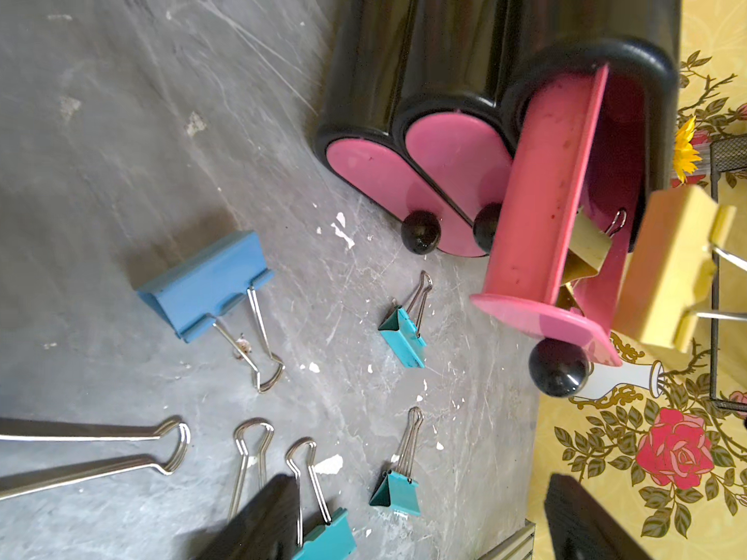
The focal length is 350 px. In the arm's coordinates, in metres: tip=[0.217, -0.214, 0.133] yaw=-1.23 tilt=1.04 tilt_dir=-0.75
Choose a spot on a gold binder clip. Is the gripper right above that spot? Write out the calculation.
Gold binder clip: at (671, 267)
Where the gripper would land: (194, 402)
Gap right in the picture ~ 0.079 m
Gap up in the picture ~ 0.059 m
Picture right, in the arm's axes = (cos(yaw), sin(yaw)) = (cos(-1.23), sin(-1.23)) = (0.334, -0.942)
Picture up, in the arm's axes = (-sin(yaw), cos(yaw)) = (0.942, 0.334)
Move = gap right * picture right + gap up * picture up = 0.079 * (0.334, -0.942) + 0.059 * (0.942, 0.334) = (0.082, -0.055) m
New position = tip + move = (0.217, -0.214) + (0.082, -0.055) = (0.299, -0.269) m
Length of the move = sqrt(0.082**2 + (-0.055)**2) = 0.099 m
Lined up (within 0.02 m)? 0.099 >= 0.02, so no
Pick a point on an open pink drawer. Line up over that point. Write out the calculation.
Open pink drawer: at (537, 212)
Where the gripper would land: (194, 402)
Gap right in the picture ~ 0.054 m
Gap up in the picture ~ 0.078 m
Picture right, in the arm's axes = (cos(yaw), sin(yaw)) = (cos(-1.23), sin(-1.23)) = (0.334, -0.942)
Picture up, in the arm's axes = (-sin(yaw), cos(yaw)) = (0.942, 0.334)
Move = gap right * picture right + gap up * picture up = 0.054 * (0.334, -0.942) + 0.078 * (0.942, 0.334) = (0.092, -0.025) m
New position = tip + move = (0.217, -0.214) + (0.092, -0.025) = (0.309, -0.239) m
Length of the move = sqrt(0.092**2 + (-0.025)**2) = 0.095 m
Lined up already (within 0.02 m)? 0.095 >= 0.02, so no
